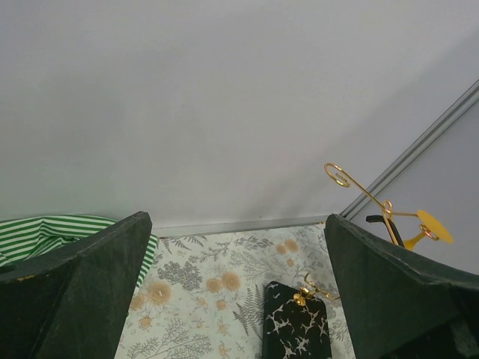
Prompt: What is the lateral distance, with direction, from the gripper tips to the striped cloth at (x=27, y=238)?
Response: 322 millimetres to the left

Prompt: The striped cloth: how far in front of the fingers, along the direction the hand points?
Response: About 135 millimetres

